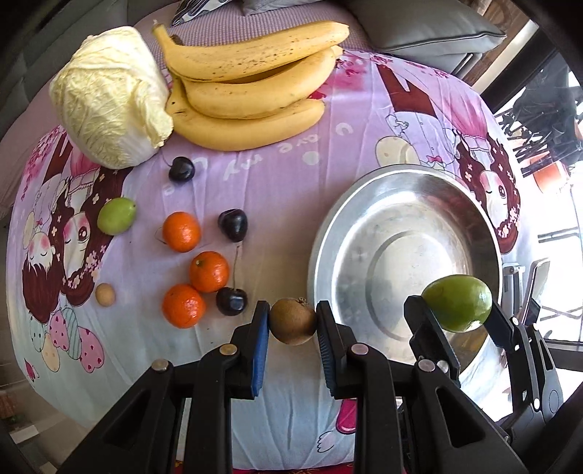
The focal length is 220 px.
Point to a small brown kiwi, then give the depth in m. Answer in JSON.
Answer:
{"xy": [293, 321], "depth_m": 0.102}

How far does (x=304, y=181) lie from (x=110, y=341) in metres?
0.275

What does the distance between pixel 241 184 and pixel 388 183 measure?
0.449 ft

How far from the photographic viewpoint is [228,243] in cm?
19.7

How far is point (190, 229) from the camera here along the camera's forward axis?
0.578ft

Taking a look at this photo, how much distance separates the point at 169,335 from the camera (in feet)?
0.598

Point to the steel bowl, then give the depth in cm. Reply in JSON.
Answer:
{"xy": [364, 204], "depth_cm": 19.1}

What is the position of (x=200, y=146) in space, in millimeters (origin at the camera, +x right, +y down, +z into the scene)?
(-95, -110, 207)

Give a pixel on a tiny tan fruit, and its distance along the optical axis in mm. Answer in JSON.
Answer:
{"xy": [105, 294], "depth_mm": 171}

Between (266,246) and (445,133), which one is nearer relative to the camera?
(266,246)

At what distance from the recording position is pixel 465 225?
19.5 centimetres

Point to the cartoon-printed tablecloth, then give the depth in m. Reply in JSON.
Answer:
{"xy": [273, 175], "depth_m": 0.205}

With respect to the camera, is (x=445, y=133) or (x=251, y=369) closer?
(x=251, y=369)

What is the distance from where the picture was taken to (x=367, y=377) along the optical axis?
6.1 cm

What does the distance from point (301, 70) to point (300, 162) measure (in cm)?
9.5

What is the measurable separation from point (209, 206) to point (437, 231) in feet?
0.771

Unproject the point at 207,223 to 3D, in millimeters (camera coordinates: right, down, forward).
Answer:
(-77, -25, 198)

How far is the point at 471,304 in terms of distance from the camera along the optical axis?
92 mm

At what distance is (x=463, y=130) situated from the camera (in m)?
0.224

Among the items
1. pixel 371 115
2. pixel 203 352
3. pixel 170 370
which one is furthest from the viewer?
pixel 371 115

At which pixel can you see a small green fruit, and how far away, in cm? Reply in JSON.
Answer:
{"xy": [117, 216], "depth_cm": 17.3}

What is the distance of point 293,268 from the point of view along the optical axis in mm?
195

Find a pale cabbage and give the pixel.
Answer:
(109,98)
